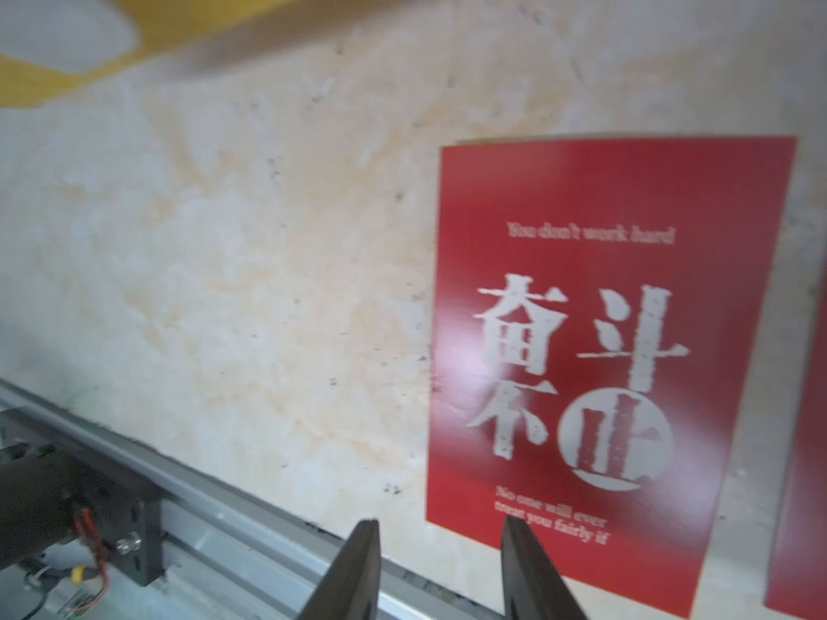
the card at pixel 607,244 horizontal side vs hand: Right
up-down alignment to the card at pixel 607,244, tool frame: Up by 6.1 centimeters
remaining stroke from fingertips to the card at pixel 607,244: 4.3 centimeters
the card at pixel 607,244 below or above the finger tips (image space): Above
